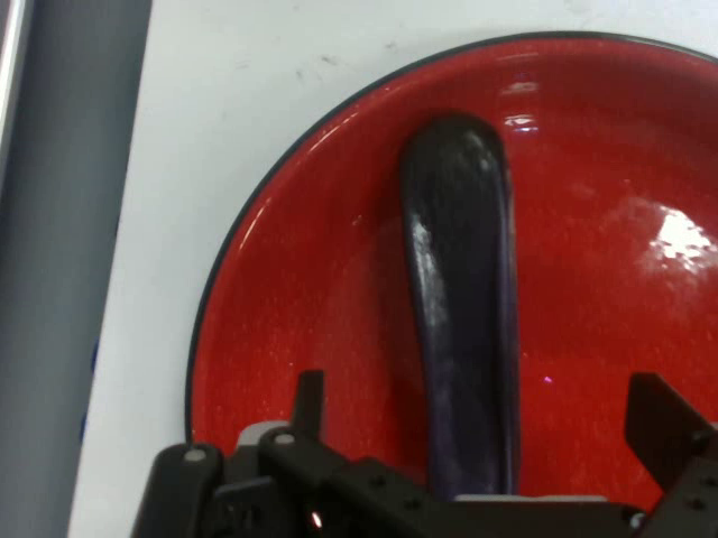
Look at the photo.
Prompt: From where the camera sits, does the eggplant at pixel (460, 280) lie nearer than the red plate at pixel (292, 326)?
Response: yes

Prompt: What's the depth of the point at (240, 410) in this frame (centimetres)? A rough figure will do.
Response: approx. 24 centimetres

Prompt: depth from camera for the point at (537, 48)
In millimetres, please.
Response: approx. 222 millimetres

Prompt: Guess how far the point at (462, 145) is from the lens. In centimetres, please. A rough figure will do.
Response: approx. 22 centimetres

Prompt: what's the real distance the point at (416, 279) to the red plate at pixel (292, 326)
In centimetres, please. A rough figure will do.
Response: approx. 6 centimetres

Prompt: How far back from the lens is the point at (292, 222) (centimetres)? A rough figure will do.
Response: approx. 24 centimetres

